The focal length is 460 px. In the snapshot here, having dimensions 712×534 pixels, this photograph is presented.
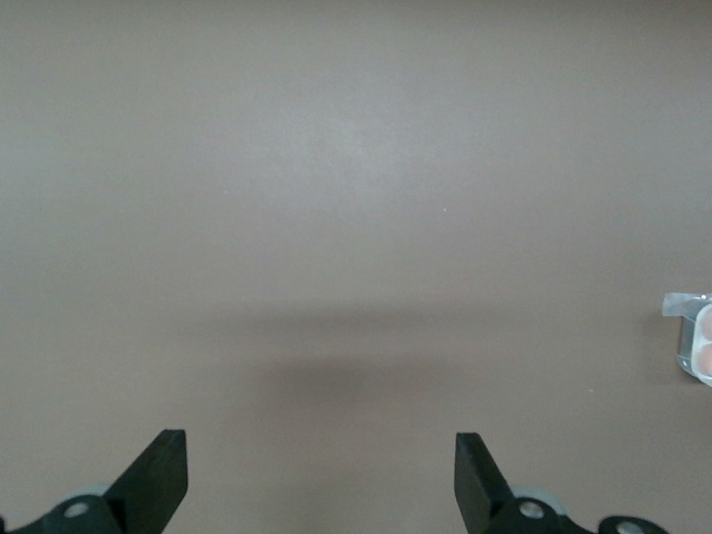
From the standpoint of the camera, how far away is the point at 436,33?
0.542m

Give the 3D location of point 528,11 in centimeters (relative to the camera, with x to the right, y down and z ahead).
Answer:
(20.4, -30.2, 53.8)

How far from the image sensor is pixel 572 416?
60.3 cm

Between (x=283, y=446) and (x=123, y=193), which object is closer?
(x=123, y=193)

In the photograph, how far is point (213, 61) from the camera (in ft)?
1.791

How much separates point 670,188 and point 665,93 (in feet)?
0.371

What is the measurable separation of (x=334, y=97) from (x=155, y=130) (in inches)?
8.81

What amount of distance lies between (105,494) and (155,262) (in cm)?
50.4

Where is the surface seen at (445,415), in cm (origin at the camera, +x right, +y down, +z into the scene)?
(11.7, 19.6, 60.3)

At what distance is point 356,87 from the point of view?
1.805 feet

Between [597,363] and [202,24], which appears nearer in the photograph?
[202,24]

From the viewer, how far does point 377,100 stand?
552 millimetres

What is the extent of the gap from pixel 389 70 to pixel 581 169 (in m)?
0.265

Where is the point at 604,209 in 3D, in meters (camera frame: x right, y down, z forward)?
(0.309, -0.072, 0.568)

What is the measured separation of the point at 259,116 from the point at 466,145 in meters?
0.254

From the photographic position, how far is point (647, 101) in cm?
55.2

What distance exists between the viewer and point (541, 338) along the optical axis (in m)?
0.590

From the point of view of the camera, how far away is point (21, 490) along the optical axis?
2.022 feet

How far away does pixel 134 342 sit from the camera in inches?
23.24

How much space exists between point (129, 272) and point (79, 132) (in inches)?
7.17

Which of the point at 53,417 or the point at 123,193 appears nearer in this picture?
the point at 123,193
